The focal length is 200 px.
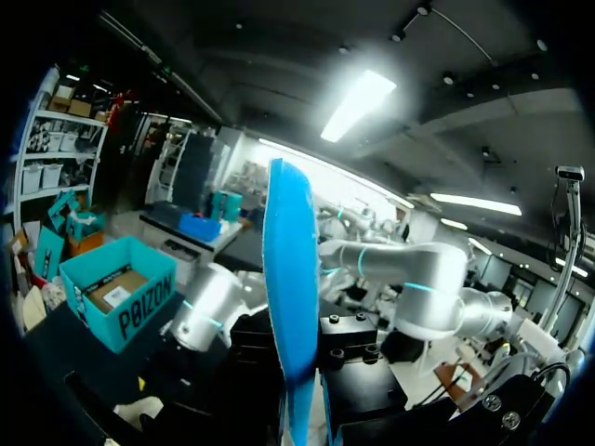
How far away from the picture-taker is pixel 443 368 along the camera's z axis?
72.3 centimetres

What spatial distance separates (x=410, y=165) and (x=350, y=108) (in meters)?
2.750

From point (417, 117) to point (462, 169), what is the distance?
5.385 feet

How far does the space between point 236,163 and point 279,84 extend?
8.355 ft

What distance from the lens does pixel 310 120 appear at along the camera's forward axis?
12.702 ft

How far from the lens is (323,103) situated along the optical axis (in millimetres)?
2994

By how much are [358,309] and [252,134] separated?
4612 mm

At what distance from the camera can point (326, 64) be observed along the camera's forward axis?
1.872 meters

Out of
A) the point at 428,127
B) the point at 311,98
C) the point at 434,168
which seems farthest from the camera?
the point at 434,168

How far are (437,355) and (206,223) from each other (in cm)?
322.4

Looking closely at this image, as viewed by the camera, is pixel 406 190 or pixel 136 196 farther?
pixel 406 190

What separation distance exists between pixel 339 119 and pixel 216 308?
2.544 meters

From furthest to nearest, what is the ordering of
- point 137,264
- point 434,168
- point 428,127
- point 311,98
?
1. point 434,168
2. point 311,98
3. point 428,127
4. point 137,264

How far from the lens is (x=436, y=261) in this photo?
291mm

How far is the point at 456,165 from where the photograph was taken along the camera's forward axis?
2671 millimetres

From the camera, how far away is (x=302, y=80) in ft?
8.139

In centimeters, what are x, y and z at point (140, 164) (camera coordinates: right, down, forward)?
(-340.2, -133.5, 290.0)

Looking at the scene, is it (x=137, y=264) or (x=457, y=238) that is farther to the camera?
(x=457, y=238)

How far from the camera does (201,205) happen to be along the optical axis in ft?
5.590

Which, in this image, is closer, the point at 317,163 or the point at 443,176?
the point at 443,176

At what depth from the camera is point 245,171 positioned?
4.616 m

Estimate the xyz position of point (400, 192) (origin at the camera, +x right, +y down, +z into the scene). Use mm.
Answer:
(2582, -956, 4746)

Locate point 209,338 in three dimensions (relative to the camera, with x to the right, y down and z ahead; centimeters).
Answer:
(-19.7, 23.1, 33.2)
